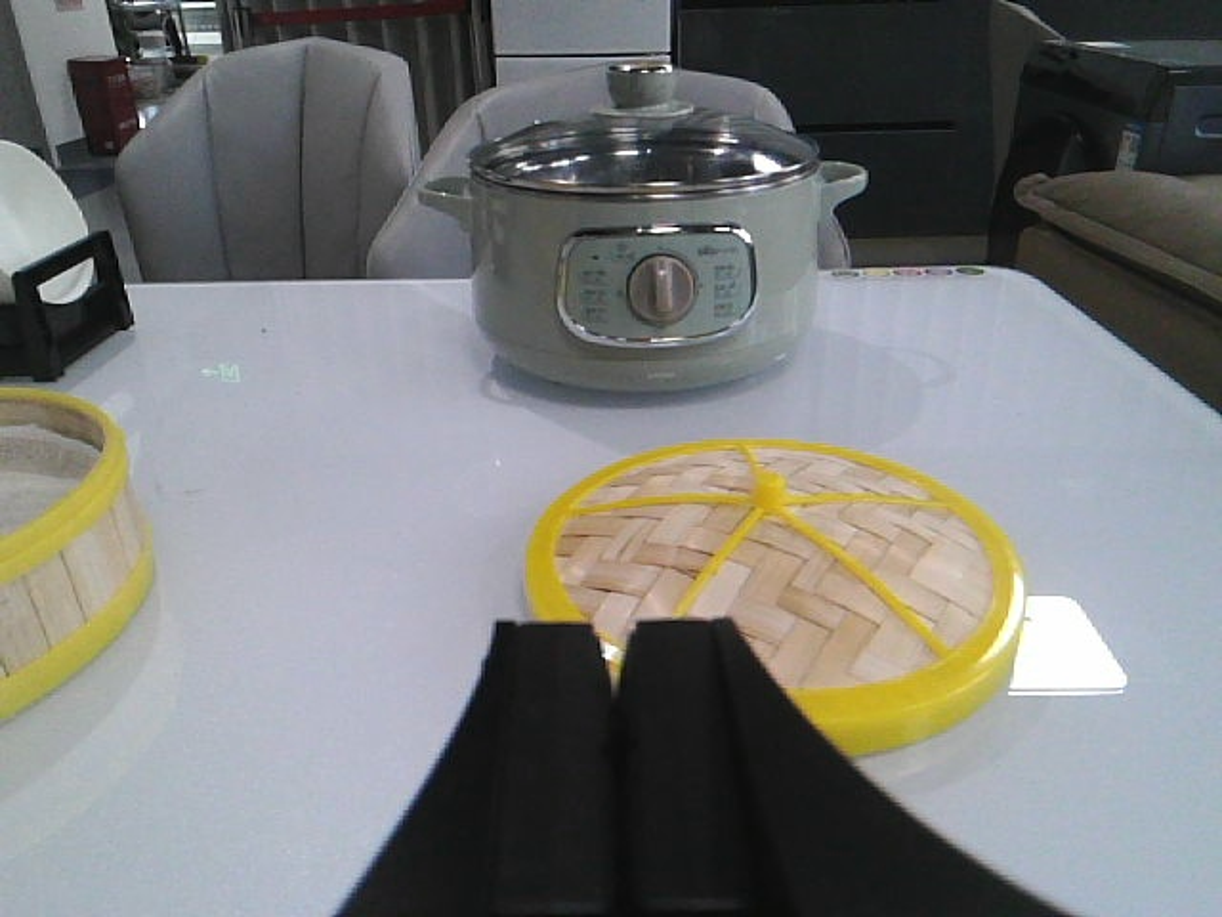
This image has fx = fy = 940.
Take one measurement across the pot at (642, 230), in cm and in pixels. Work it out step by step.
True size ~ 25.2 cm
Opposite edges: (473, 152), (807, 329)
Size in pixels = sqrt((807 - 473)**2 + (329 - 152)**2) = 378 px
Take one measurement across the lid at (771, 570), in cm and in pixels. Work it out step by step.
True size ~ 21.5 cm
Opposite edges: (565, 494), (1012, 660)
Size in pixels = sqrt((1012 - 565)**2 + (660 - 494)**2) = 477 px
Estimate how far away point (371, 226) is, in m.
1.432
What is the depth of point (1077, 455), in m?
0.547
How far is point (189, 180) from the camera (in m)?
1.481
